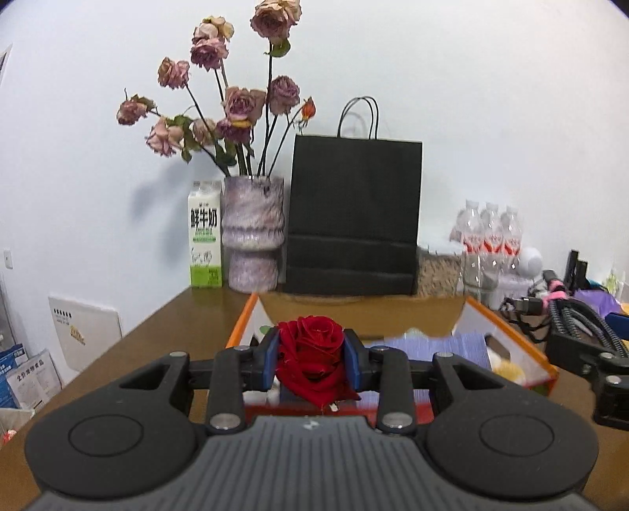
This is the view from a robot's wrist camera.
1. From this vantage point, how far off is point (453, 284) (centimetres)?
57cm
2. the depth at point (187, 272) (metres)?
0.73m
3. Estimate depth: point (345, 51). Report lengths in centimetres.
57cm
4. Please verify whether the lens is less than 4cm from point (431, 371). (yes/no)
No
